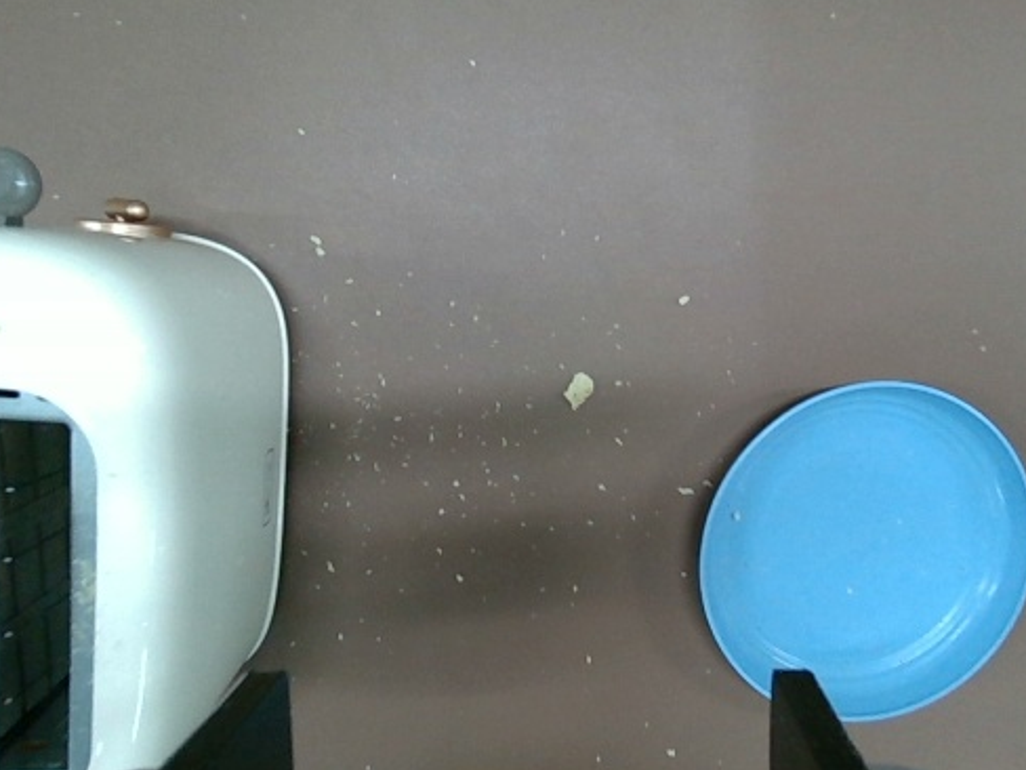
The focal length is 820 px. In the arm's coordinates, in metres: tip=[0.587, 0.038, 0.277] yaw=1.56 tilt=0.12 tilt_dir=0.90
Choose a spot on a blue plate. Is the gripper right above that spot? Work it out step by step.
Blue plate: at (869, 548)
Spot straight below the gripper: (516, 409)
Error right in the picture ≈ 0.202 m
Error up in the picture ≈ -0.090 m
Picture right, in the arm's axes = (cos(yaw), sin(yaw)) = (cos(1.56), sin(1.56)) = (0.011, 1.000)
Picture up, in the arm's axes = (-sin(yaw), cos(yaw)) = (-1.000, 0.011)
Move = error right × picture right + error up × picture up = 0.202 × (0.011, 1.000) + (-0.090) × (-1.000, 0.011) = (0.092, 0.201) m
Goal = tip + move = (0.587, 0.038) + (0.092, 0.201) = (0.679, 0.239) m
Length of the move = √(0.092² + 0.201²) = 0.221 m
Lined up (within 0.02 m)? 0.221 ≥ 0.02, so no
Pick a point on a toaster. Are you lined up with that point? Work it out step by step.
Toaster: at (99, 360)
Spot straight below the gripper: (516, 409)
Error right in the picture ≈ -0.137 m
Error up in the picture ≈ 0.055 m
Picture right, in the arm's axes = (cos(yaw), sin(yaw)) = (cos(1.56), sin(1.56)) = (0.011, 1.000)
Picture up, in the arm's axes = (-sin(yaw), cos(yaw)) = (-1.000, 0.011)
Move = error right × picture right + error up × picture up = -0.137 × (0.011, 1.000) + 0.055 × (-1.000, 0.011) = (-0.057, -0.136) m
Goal = tip + move = (0.587, 0.038) + (-0.057, -0.136) = (0.530, -0.098) m
Length of the move = √((-0.057)² + (-0.136)²) = 0.147 m
Lined up (within 0.02 m)? 0.147 ≥ 0.02, so no
